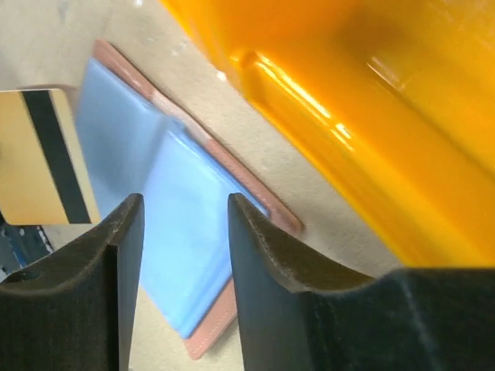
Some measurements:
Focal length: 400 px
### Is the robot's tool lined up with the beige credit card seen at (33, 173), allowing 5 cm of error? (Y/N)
N.

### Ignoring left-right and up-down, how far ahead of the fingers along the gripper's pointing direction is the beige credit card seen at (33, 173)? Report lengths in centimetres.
3.4

